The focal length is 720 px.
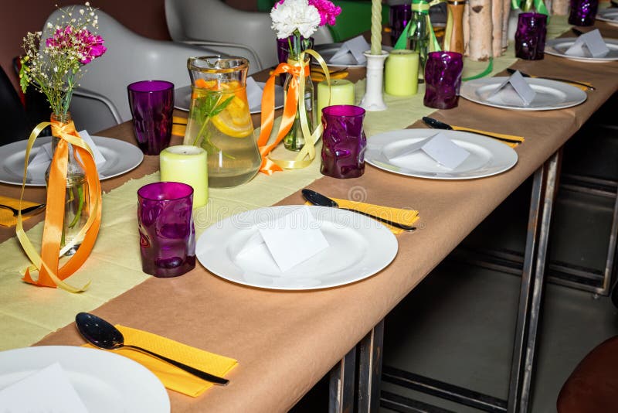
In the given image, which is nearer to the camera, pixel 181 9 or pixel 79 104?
pixel 79 104

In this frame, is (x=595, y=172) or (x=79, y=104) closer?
(x=79, y=104)

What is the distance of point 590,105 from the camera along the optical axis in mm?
1646

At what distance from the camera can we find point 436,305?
2.34 meters

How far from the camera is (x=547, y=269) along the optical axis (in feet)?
5.94

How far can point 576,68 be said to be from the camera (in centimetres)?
198

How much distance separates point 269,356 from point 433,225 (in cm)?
40

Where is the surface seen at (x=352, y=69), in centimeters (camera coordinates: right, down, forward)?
(12, -36, 192)

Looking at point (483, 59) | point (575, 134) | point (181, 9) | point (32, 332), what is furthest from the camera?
point (575, 134)

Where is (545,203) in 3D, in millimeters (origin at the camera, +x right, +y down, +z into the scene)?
(559, -8, 1709)

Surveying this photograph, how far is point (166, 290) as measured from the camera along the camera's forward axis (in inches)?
33.1

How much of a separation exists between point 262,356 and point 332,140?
0.53 m

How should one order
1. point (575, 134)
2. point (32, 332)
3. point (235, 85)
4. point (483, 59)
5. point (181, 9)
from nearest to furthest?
1. point (32, 332)
2. point (235, 85)
3. point (483, 59)
4. point (181, 9)
5. point (575, 134)

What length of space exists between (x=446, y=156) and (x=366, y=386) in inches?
15.8

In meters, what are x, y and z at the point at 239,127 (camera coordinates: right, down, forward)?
(-0.11, -0.12, 1.12)

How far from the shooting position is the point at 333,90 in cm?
139

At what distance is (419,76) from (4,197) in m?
1.13

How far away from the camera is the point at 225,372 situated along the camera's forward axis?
69 centimetres

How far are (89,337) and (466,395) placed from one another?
1242mm

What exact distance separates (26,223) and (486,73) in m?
1.26

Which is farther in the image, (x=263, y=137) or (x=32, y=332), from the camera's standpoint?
(x=263, y=137)

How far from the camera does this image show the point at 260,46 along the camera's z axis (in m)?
3.17

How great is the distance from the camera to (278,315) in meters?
0.78
